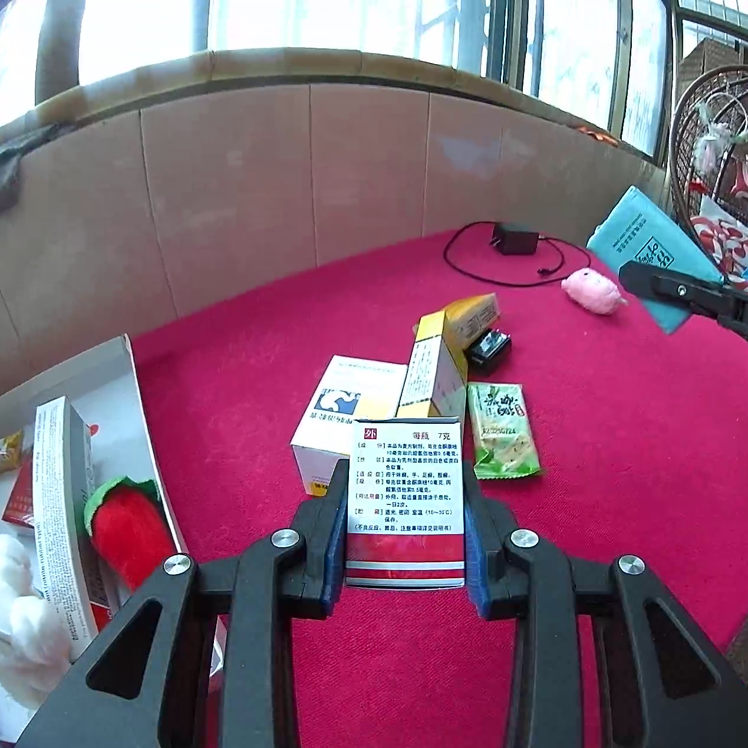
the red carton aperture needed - 3.2 cm.
